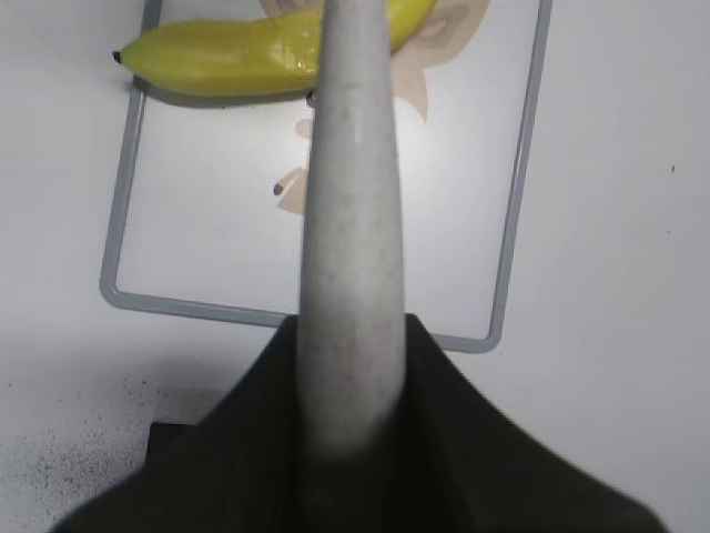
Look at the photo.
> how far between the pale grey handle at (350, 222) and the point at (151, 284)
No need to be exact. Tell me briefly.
9 inches
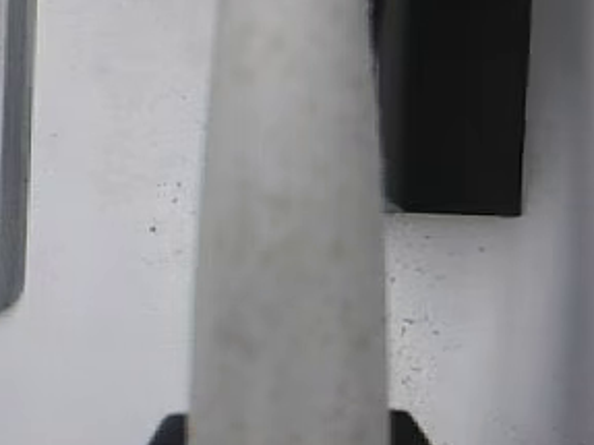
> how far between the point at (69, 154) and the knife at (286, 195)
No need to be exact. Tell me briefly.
8 inches
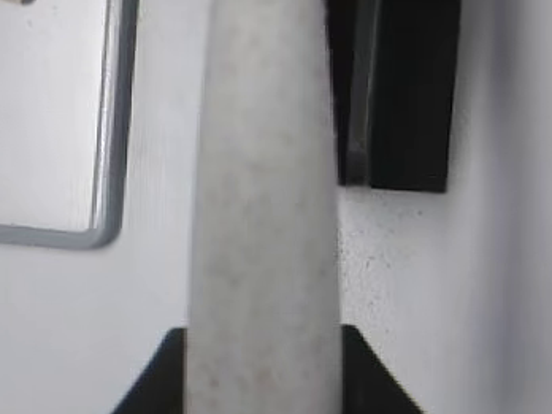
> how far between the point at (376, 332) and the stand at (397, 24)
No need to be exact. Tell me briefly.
5 inches
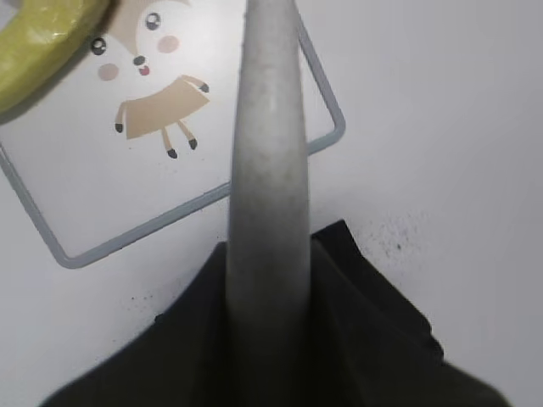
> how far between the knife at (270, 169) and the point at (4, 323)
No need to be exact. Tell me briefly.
12 inches
